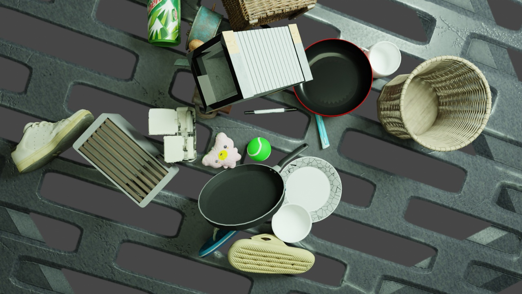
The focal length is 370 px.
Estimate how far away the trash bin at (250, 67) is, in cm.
90.3
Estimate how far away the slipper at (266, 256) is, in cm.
104.5
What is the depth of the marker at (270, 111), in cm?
104.3
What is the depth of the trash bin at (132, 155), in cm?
97.3
